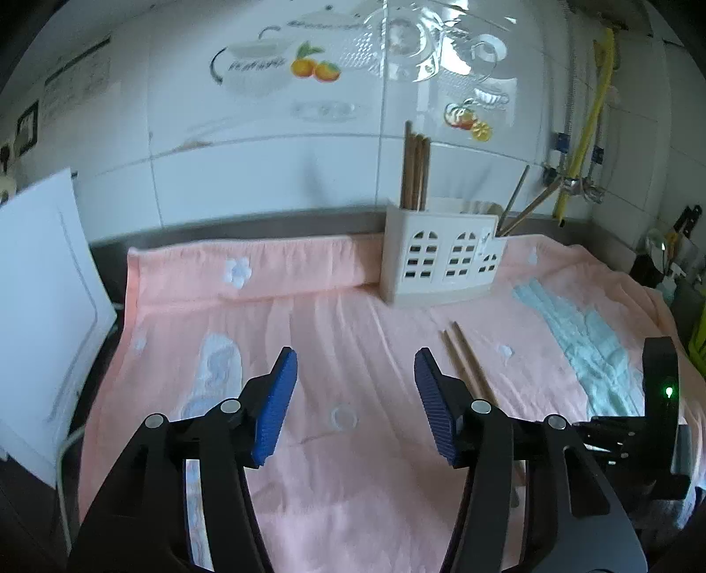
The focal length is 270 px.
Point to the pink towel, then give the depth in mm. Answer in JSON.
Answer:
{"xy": [335, 334], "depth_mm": 329}

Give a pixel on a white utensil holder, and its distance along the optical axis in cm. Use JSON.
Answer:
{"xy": [441, 264], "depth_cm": 35.4}

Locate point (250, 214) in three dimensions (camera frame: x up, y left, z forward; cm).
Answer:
(10.0, 14.9, 35.6)

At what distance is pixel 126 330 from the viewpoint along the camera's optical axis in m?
0.287

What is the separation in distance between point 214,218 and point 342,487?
0.365 m

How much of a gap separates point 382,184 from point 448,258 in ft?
0.476

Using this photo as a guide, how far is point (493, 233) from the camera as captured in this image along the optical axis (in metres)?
0.345

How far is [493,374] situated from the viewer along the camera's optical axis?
0.920ft

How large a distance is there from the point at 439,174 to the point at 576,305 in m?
0.372

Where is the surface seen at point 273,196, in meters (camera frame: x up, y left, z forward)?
(0.124, 0.114, 0.353)

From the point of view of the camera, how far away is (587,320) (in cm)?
36.1

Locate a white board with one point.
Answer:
(39,318)

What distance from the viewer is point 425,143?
0.757 feet

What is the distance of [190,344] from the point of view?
29.3 centimetres

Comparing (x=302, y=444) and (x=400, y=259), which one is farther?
(x=400, y=259)

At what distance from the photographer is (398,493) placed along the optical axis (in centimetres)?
17.2

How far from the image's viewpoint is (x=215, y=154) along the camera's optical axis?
11.66 inches

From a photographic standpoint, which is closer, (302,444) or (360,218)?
(302,444)

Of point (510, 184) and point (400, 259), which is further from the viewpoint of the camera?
point (510, 184)

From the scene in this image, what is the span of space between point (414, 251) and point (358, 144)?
0.547 ft
